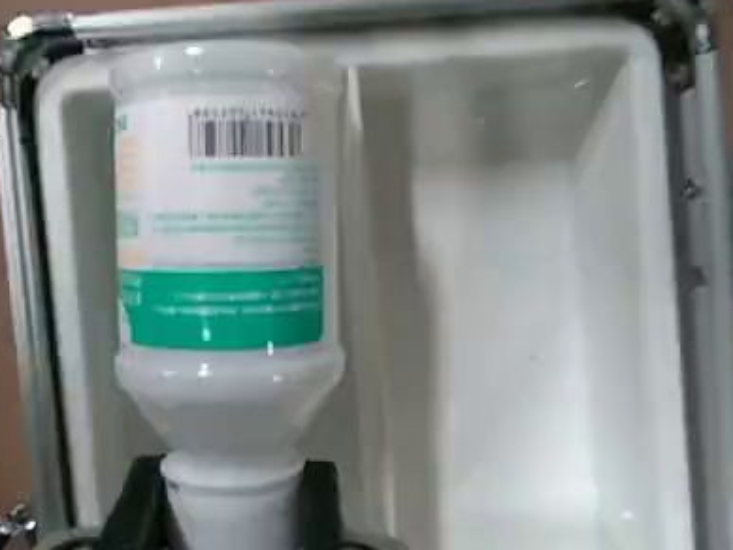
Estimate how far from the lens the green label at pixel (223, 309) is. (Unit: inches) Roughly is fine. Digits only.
5
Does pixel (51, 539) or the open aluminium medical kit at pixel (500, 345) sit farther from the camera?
open aluminium medical kit at pixel (500, 345)
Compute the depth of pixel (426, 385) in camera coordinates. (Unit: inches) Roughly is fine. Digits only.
8
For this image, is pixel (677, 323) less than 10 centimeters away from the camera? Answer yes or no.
No
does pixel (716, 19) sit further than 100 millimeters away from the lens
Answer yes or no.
Yes
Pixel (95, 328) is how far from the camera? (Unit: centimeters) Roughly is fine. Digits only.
16
